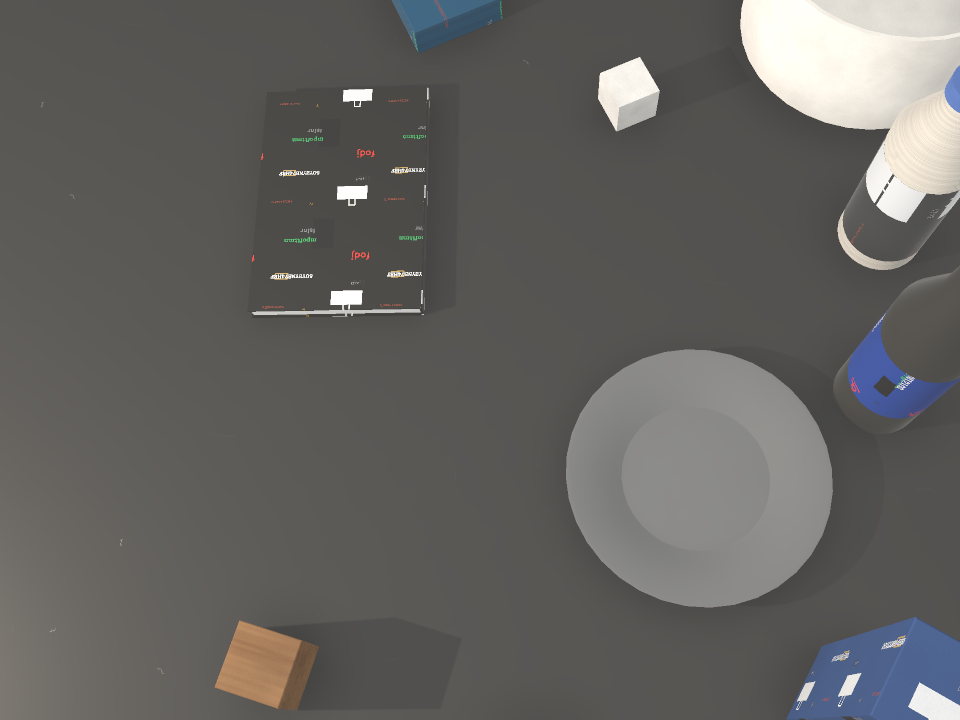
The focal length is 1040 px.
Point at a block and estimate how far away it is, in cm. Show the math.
Position in the image: (628, 94)
Edges: (615, 67), (642, 120)
Span in the image = sqrt((642 - 615)**2 + (120 - 67)**2) = 59 px
Actual span ~ 4.7 cm
Distance = focal length * actual span / span in the image = 1040 * 4.7 / 59 = 82.8 cm
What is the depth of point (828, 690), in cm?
60.3
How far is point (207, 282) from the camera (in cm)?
80.5
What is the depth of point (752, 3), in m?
0.801
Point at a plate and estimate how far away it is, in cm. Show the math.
Position in the image: (699, 478)
Edges: (604, 383), (794, 573)
Span in the image = sqrt((794 - 604)**2 + (573 - 383)**2) = 269 px
Actual span ~ 18.1 cm
Distance = focal length * actual span / span in the image = 1040 * 18.1 / 269 = 70.0 cm
